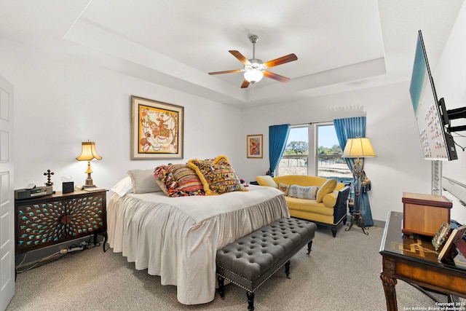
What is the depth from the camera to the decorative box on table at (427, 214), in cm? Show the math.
Edges: (403, 214), (450, 214)
Real span across the view: about 28.3 cm
Apparent span = 450 - 403 = 47 px
Focal length: about 220 px
Distance from the camera = focal length * real span / apparent span = 220 * 28.3 / 47 = 132.5 cm
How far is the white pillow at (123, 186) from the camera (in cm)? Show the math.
Edges: (111, 191), (131, 178)
Real span across the view: about 30.7 cm
Apparent span = sqrt((131 - 111)^2 + (191 - 178)^2) = 24 px
Distance from the camera = focal length * real span / apparent span = 220 * 30.7 / 24 = 281.4 cm
